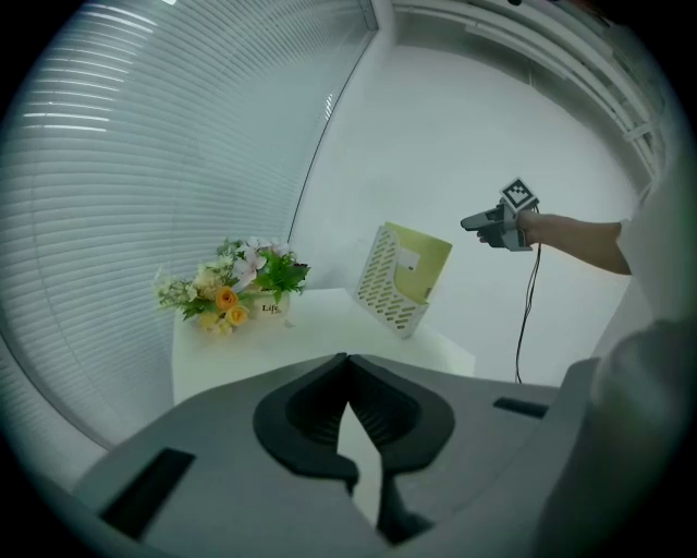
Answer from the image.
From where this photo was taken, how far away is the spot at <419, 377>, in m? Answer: ~0.071 meters
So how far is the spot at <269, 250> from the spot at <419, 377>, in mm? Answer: ~345 millimeters
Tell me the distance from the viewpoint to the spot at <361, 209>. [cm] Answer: ~94.1 centimeters
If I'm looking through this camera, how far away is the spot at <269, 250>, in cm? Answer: ~32.8 centimeters
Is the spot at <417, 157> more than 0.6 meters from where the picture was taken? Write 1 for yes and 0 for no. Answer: 1
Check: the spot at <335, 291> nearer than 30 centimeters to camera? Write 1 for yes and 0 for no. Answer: 0
